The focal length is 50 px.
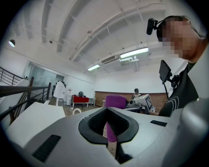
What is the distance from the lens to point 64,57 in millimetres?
3169

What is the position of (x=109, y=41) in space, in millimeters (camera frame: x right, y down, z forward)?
(133, -2031, 1986)

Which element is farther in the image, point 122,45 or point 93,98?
point 93,98

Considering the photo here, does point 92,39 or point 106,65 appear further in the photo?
point 106,65

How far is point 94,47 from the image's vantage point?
2415mm

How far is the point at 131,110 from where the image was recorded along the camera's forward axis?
0.15 m

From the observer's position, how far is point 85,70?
15.180ft

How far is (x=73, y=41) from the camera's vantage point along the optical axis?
2.03m

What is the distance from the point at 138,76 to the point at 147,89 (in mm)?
952

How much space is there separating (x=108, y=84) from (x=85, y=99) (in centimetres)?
225.0

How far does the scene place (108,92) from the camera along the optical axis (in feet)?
13.40

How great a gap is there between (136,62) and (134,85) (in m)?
1.48

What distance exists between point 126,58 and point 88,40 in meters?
2.05

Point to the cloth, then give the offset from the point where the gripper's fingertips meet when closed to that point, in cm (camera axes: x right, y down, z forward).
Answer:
(115, 101), offset (2.2, 0.8, 5.0)

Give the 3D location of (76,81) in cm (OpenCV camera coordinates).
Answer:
(-259.5, -15.0, 393.9)

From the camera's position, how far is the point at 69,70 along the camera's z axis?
354.1 centimetres

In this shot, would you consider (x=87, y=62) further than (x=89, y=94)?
No

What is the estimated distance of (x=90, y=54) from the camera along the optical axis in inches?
117.21
